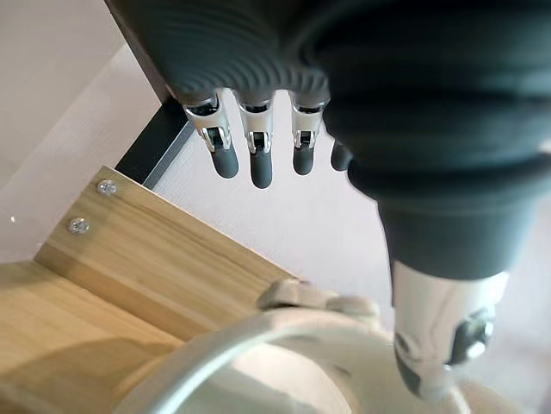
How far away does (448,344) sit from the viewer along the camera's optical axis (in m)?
0.067

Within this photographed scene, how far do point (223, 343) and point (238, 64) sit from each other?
115 millimetres

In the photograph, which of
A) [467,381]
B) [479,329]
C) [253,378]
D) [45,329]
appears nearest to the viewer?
[479,329]

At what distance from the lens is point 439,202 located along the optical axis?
0.156 ft

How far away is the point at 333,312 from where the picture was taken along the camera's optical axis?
13.0 centimetres

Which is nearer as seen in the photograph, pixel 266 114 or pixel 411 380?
pixel 411 380

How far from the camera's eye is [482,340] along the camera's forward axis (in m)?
0.071

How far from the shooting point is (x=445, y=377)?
7.6cm

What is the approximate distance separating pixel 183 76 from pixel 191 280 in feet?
0.384

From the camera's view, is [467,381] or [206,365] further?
[467,381]

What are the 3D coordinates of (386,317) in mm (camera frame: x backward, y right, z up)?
(-230, 93, -92)

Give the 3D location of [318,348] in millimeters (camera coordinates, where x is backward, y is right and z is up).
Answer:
(-143, 20, -74)

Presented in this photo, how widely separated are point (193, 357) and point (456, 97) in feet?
0.424

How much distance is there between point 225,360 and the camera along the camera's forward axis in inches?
4.80

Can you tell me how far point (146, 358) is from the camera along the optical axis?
125mm

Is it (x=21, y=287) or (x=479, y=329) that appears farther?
(x=21, y=287)

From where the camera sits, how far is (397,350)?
7.6cm

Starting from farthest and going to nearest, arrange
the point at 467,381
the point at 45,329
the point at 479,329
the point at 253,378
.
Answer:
the point at 467,381 → the point at 253,378 → the point at 45,329 → the point at 479,329

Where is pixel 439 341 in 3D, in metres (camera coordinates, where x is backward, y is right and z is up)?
(-0.066, 0.040, -0.033)

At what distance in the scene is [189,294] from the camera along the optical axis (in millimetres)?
154

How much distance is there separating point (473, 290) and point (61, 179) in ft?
0.713

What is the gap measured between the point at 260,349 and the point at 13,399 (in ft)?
0.323

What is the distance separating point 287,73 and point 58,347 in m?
0.132
